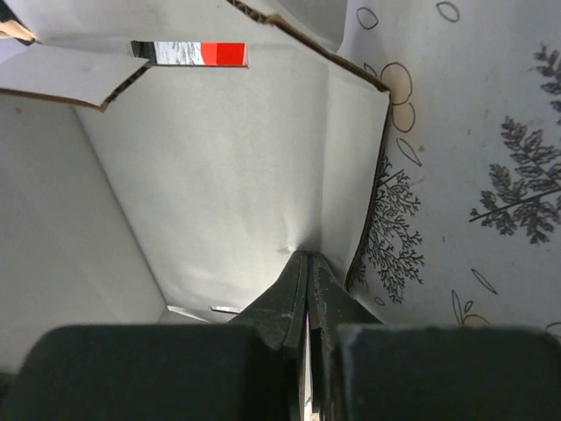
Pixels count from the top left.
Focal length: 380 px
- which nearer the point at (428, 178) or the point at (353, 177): The point at (428, 178)
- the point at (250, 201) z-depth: 14.3 cm
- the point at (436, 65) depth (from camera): 7.3 cm
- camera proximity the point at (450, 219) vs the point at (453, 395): The point at (453, 395)
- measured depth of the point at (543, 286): 6.3 cm
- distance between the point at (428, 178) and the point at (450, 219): 1.1 cm
